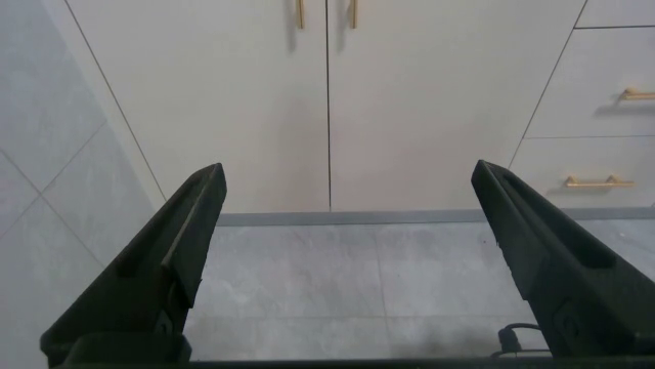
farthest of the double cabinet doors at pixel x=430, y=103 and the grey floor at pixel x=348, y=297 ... The grey floor.
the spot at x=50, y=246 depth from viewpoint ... 0.526 m.
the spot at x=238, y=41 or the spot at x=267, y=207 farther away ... The spot at x=267, y=207.
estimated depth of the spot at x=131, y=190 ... 0.757 m.
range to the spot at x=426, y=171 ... 0.803 m.
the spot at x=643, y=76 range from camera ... 0.644 m.
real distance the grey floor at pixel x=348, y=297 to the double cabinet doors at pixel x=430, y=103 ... 0.507 m.
